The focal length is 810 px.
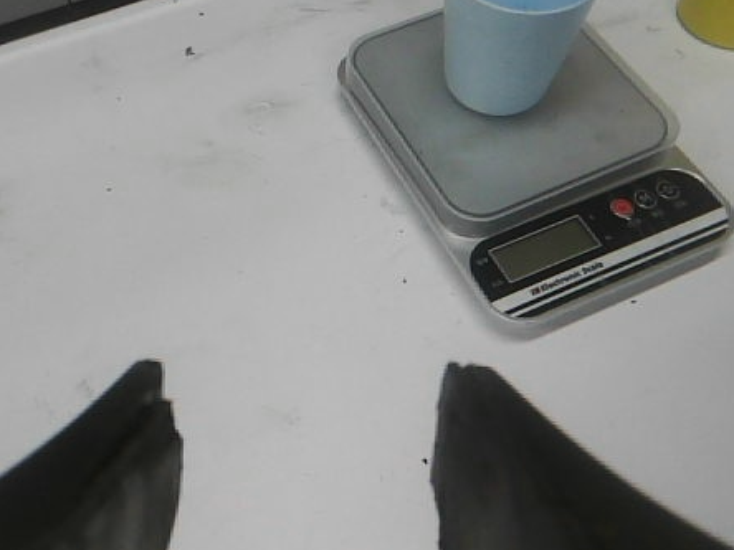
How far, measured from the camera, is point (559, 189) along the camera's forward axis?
16.55 inches

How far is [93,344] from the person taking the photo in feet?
1.321

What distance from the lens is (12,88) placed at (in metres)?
0.489

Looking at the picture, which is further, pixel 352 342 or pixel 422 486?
pixel 352 342

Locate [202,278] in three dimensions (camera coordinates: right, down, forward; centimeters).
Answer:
(-8.7, 0.2, 42.5)

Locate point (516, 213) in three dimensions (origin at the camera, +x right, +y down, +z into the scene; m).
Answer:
(0.076, -0.031, 0.416)

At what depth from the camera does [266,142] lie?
47.5cm

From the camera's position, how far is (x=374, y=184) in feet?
1.518

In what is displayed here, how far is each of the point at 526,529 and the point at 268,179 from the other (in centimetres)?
38.6

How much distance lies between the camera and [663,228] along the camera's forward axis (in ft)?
1.403

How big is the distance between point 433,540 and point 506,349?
0.332 feet

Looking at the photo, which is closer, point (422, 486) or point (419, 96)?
point (422, 486)

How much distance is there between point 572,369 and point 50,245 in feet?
0.919

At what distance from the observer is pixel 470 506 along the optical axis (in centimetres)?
10.9

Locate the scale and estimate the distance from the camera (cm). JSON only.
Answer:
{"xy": [538, 147], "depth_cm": 43.3}

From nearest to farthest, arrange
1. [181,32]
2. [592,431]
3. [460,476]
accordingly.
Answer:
1. [460,476]
2. [592,431]
3. [181,32]

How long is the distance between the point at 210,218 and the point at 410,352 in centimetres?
13.4

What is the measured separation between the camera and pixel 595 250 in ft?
1.375
